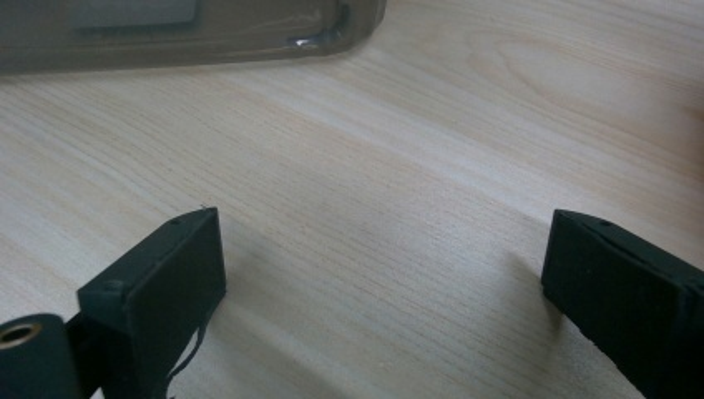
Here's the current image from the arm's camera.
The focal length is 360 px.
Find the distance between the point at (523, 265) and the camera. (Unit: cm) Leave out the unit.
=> 10.4
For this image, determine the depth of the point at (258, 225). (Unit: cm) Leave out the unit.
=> 11.0
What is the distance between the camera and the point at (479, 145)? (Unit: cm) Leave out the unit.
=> 12.3
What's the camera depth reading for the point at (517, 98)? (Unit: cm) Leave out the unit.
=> 13.3
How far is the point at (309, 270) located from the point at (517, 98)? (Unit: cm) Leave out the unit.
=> 9.8
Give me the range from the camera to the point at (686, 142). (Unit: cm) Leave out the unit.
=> 12.4
